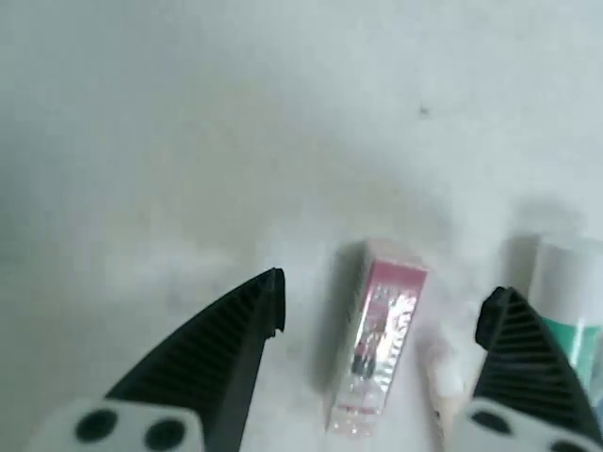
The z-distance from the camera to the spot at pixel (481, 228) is 140 millimeters.
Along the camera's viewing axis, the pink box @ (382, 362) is 135 millimeters out.
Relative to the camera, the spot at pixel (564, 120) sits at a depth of 133 millimeters.
